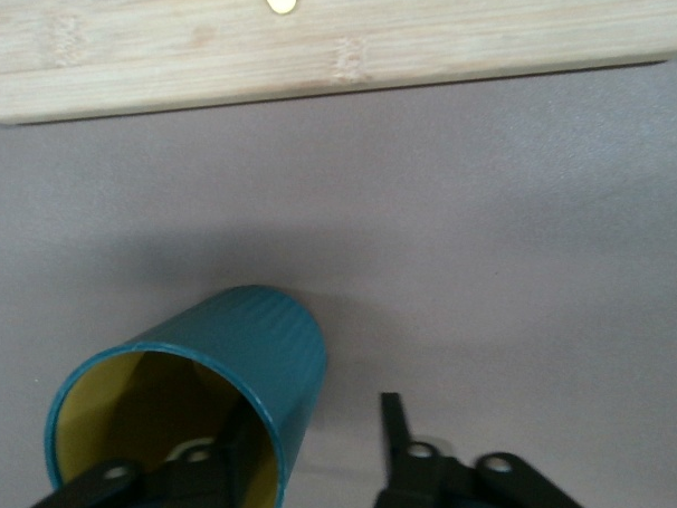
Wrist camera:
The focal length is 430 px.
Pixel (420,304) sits 21.5 cm from the camera.
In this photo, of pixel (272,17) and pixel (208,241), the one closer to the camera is pixel (272,17).
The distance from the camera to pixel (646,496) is 21.4 cm.
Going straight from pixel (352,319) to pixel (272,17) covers 14.5 cm.
